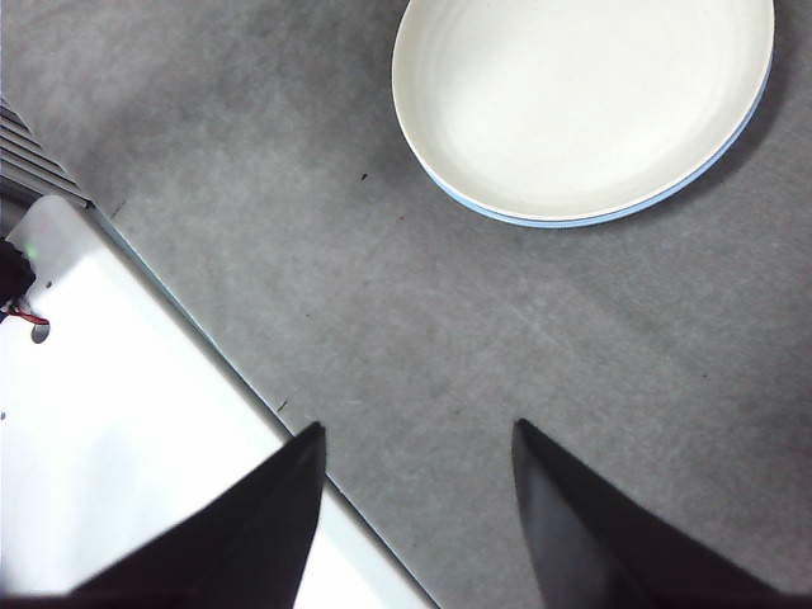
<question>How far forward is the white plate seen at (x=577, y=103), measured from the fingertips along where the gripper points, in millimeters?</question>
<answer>246</answer>
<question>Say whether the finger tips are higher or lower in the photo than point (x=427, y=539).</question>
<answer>higher</answer>
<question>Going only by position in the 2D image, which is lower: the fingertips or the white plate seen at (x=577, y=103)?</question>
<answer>the fingertips</answer>
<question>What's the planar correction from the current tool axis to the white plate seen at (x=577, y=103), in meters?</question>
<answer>right 0.09; up 0.06</answer>
